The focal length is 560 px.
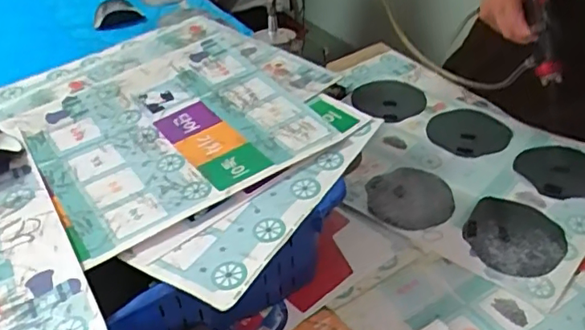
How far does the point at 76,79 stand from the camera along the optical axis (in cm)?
98.2

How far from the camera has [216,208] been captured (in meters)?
0.705

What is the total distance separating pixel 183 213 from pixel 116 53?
47.0 centimetres

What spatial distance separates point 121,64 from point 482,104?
0.745 m

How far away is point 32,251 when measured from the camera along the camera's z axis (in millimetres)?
665

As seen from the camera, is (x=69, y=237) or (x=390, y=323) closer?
(x=69, y=237)

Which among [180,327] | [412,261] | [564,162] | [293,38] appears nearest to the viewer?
[180,327]

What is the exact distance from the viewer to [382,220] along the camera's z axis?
908mm

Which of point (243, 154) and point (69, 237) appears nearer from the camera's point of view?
point (69, 237)

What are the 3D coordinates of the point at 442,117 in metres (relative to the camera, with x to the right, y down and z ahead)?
(0.313, -0.098, 1.166)

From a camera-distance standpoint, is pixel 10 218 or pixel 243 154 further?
pixel 243 154

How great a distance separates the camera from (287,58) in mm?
1038

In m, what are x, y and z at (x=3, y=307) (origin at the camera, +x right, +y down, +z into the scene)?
(-0.310, 0.153, 0.598)

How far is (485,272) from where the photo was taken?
82.0cm

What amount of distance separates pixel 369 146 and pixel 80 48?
1.014 meters

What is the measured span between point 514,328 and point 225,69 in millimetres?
612

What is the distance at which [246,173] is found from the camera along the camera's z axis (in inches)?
29.81

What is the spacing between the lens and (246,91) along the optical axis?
3.019 feet

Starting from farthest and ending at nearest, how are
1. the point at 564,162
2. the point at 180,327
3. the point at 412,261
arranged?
the point at 564,162, the point at 412,261, the point at 180,327

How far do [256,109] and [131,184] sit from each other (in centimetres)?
24.3

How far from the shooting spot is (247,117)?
0.880m

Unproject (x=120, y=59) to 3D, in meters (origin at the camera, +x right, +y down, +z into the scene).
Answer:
(-0.324, -0.197, 1.049)

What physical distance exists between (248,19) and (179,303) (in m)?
1.721
